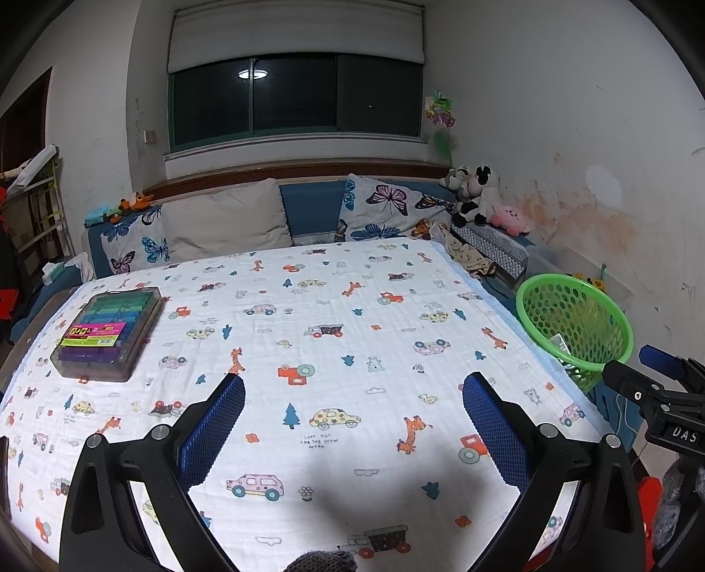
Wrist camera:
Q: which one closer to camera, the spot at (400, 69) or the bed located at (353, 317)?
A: Going with the bed located at (353, 317).
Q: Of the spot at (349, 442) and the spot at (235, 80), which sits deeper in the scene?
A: The spot at (235, 80) lies farther out.
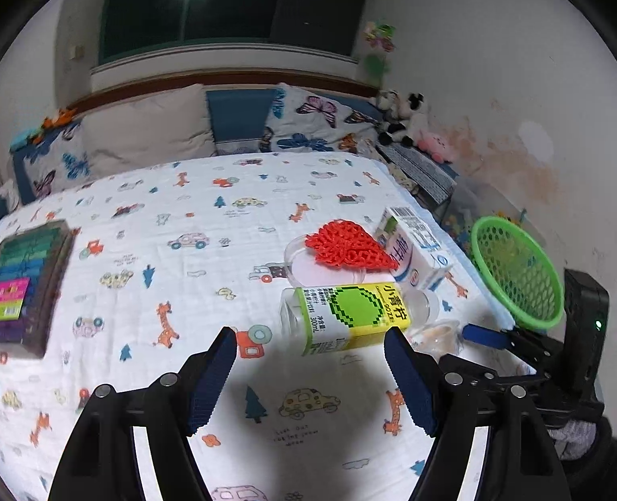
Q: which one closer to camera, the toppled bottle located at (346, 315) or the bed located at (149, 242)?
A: Going with the toppled bottle.
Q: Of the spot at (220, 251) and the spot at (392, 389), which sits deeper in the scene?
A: The spot at (220, 251) lies farther out.
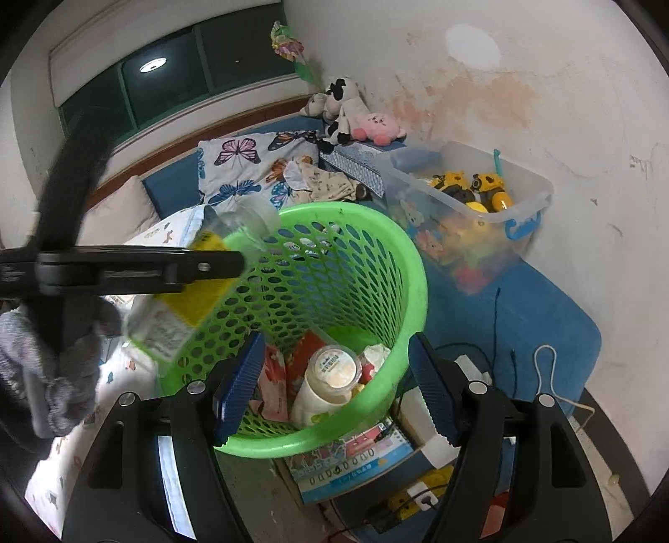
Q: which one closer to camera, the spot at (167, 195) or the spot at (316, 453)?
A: Going with the spot at (316, 453).
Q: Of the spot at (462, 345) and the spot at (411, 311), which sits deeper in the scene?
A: The spot at (462, 345) lies farther out.
